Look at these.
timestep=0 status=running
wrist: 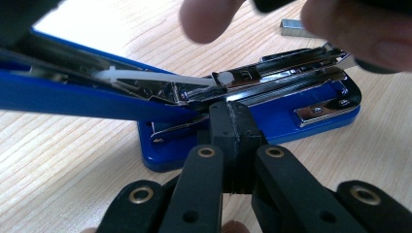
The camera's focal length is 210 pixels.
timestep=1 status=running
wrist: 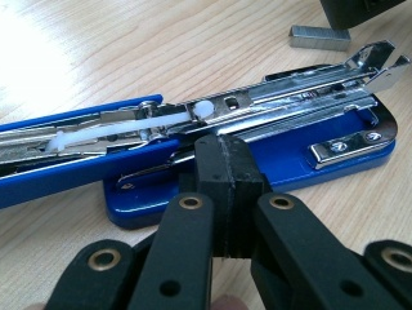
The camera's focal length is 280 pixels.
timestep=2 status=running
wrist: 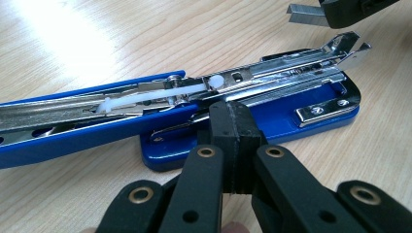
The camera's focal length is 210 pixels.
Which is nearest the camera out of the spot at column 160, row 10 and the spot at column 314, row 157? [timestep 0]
the spot at column 314, row 157
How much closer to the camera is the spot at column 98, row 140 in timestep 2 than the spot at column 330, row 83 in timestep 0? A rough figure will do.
3cm
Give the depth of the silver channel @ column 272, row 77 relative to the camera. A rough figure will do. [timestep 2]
11cm
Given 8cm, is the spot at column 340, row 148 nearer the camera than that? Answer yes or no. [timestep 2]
no
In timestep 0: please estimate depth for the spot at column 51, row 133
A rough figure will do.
12cm
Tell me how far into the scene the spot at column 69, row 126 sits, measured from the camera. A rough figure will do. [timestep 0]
13cm
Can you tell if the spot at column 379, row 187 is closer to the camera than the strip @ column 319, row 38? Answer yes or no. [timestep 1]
yes
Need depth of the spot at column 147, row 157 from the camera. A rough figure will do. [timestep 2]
10cm
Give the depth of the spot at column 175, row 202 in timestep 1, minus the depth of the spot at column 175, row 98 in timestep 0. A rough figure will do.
-3cm
